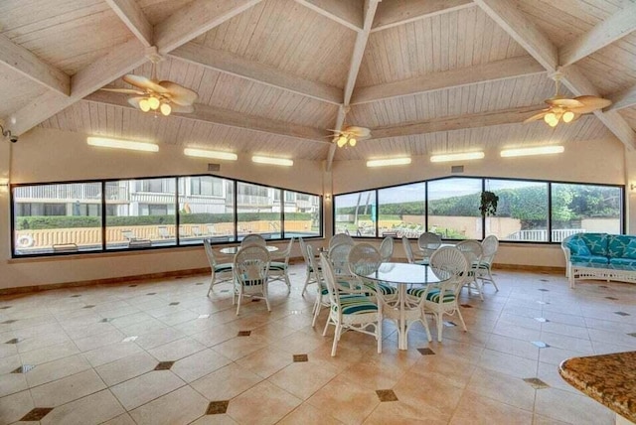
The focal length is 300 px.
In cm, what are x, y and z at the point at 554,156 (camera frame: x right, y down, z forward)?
(554, -132, 694)

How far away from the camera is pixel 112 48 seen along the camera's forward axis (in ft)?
13.6

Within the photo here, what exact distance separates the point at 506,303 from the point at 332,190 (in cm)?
574

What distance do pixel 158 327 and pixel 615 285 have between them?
800cm

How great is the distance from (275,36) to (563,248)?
7.03 meters

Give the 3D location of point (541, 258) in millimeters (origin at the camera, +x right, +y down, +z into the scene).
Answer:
(5339, 1106, 7074)

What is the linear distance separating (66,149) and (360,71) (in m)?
5.83

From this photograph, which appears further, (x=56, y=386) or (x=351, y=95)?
(x=351, y=95)

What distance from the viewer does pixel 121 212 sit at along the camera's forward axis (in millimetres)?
6352

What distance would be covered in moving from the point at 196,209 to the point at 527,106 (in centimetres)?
758

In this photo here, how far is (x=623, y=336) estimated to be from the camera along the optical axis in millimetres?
3426

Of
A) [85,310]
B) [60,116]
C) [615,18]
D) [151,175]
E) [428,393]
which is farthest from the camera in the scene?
[151,175]

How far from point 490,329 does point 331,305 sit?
6.80ft

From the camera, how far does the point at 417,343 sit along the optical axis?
3.29 meters

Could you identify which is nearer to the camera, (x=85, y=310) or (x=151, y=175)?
(x=85, y=310)

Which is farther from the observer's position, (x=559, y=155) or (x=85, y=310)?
(x=559, y=155)

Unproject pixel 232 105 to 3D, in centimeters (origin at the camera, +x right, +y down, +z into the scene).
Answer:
(-181, -225, 623)

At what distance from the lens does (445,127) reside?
6.62m

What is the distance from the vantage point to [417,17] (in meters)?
3.88

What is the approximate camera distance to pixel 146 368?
109 inches

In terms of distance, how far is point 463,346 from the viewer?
3.21 m

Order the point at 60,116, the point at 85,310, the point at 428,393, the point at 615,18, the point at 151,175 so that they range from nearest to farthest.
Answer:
the point at 428,393 → the point at 615,18 → the point at 85,310 → the point at 60,116 → the point at 151,175

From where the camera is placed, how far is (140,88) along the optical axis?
3.29 m
